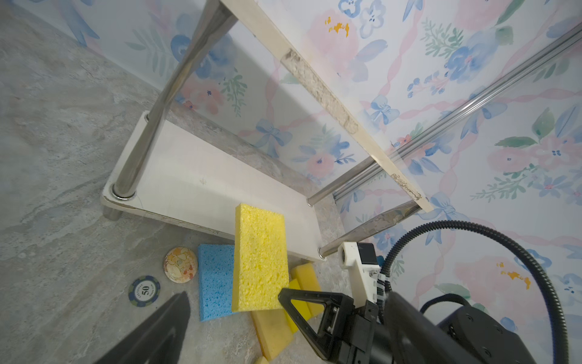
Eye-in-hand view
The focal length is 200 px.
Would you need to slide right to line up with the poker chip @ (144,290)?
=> no
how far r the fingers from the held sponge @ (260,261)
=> ~17.4 centimetres
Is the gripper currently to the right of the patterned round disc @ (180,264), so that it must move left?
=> yes
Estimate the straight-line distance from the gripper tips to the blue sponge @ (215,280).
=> ~32.1 centimetres
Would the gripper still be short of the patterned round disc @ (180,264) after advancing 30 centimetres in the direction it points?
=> no
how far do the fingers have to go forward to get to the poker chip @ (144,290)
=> ~14.5 centimetres
